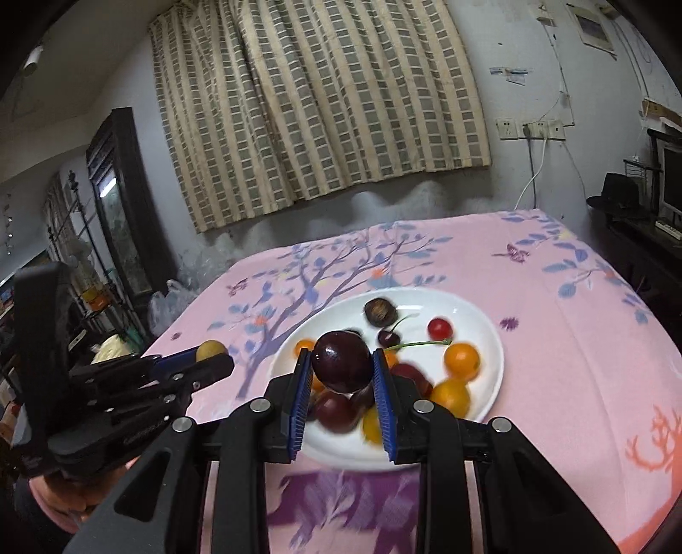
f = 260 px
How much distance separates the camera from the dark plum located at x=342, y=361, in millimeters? Approximately 114 millimeters.
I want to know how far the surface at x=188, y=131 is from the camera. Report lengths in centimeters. Approximately 96.5 centimeters.
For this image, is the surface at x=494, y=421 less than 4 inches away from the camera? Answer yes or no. Yes.
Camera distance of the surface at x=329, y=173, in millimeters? Approximately 915 millimeters.
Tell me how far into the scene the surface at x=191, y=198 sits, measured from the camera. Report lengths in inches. Approximately 45.3 inches.
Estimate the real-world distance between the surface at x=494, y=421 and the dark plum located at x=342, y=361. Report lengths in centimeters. Approximately 6.9 centimeters.
